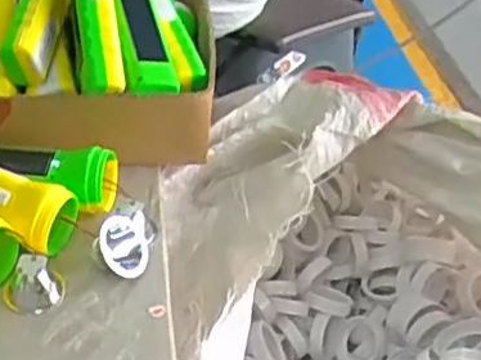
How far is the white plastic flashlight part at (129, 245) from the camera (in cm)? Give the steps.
Edge pixels: (127, 200), (127, 280)
Real span ~ 5.9 cm
Span in pixels = 280 - 200 = 80 px
Focal length ~ 780 px
Distance from the camera = focal length * real span / span in pixels = 780 * 5.9 / 80 = 57.5 cm
